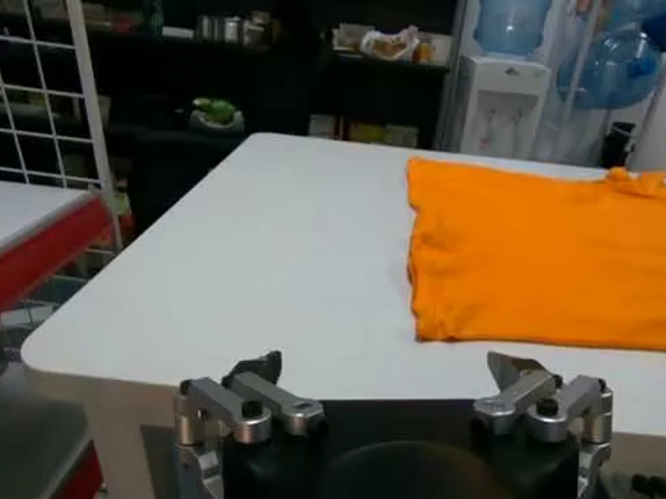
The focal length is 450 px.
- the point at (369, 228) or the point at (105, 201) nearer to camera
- the point at (369, 228)
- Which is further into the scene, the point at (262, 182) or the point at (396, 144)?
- the point at (396, 144)
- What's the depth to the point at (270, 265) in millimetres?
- 406 mm
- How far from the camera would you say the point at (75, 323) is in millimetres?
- 321 mm
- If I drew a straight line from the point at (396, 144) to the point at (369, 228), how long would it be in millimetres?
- 1620 mm
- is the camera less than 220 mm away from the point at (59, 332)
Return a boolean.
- false
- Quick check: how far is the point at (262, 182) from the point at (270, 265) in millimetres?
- 214 mm
